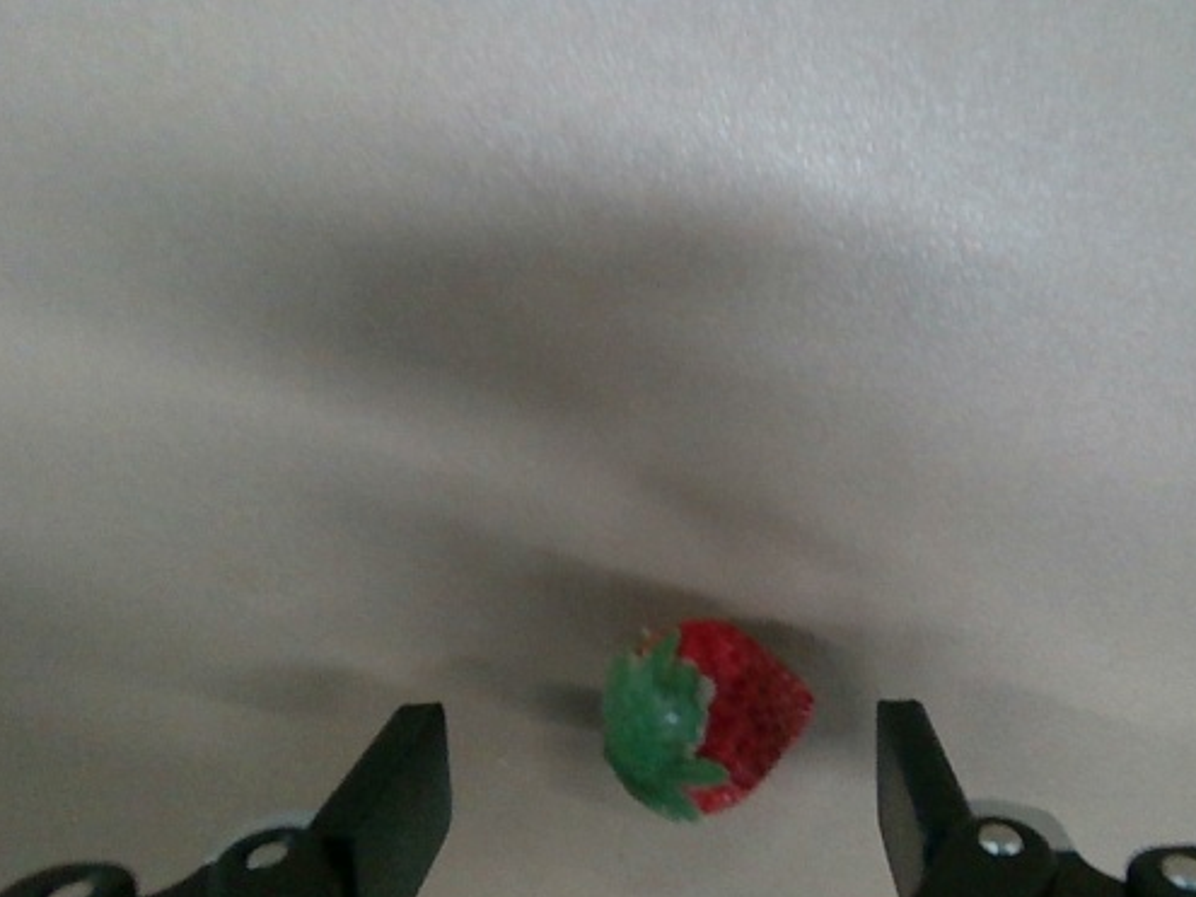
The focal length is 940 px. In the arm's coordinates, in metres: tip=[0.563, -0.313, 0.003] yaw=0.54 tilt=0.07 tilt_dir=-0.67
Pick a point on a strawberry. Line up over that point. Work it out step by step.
Strawberry: at (701, 709)
Where the gripper would land: (664, 728)
Gap right in the picture ≈ 0.007 m
Gap up in the picture ≈ 0.011 m
Picture right, in the arm's axes = (cos(yaw), sin(yaw)) = (cos(0.54), sin(0.54)) = (0.858, 0.514)
Picture up, in the arm's axes = (-sin(yaw), cos(yaw)) = (-0.514, 0.858)
Move = gap right × picture right + gap up × picture up = 0.007 × (0.858, 0.514) + 0.011 × (-0.514, 0.858) = (0.000, 0.013) m
New position = tip + move = (0.563, -0.313) + (0.000, 0.013) = (0.563, -0.300) m
Length of the move = √(0.000² + 0.013²) = 0.013 m
Already lined up (within 0.02 m)? 0.013 < 0.02, so yes
